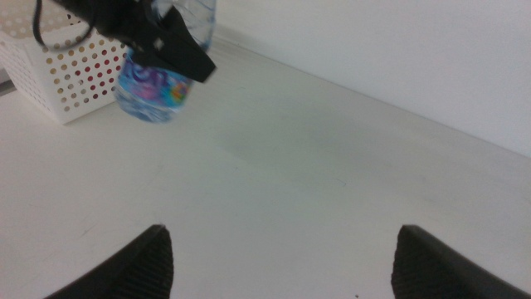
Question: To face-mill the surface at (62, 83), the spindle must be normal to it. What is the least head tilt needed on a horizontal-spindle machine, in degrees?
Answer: Approx. 6°.

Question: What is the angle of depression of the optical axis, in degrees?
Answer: Approx. 41°.

